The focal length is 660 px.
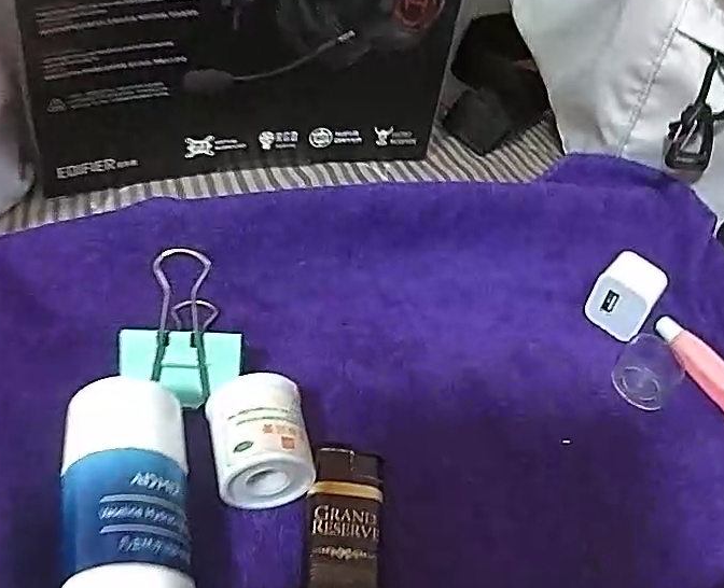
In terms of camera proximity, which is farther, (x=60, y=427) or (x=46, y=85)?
(x=46, y=85)

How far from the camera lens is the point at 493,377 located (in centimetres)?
25.1

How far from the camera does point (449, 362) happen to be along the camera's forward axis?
0.25 metres

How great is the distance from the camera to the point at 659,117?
31.0 centimetres

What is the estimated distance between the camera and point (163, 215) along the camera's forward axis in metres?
0.25

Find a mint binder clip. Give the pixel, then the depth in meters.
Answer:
(180, 359), 0.215 meters

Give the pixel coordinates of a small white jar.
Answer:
(259, 439)

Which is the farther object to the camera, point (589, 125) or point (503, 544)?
point (589, 125)

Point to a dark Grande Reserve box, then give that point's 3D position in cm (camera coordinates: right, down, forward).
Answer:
(340, 574), at (-0.5, 7.7, 17.1)

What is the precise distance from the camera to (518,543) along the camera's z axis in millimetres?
198

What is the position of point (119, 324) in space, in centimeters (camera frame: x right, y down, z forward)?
(-9.0, 0.9, 23.7)

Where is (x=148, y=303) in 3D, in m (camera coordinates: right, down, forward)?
(-0.081, 0.001, 0.246)

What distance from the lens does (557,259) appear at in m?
0.31

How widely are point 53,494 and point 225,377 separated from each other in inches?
2.72

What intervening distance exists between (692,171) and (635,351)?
114 mm

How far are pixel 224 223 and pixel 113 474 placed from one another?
0.409 ft

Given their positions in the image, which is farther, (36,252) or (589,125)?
(589,125)

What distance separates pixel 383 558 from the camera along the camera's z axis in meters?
0.19

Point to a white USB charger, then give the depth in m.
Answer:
(624, 294), 0.272 m

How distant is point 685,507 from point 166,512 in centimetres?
18.6

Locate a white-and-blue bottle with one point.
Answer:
[125, 516]

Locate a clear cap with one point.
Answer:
(650, 381)

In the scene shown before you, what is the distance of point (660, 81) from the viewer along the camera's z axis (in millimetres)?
302
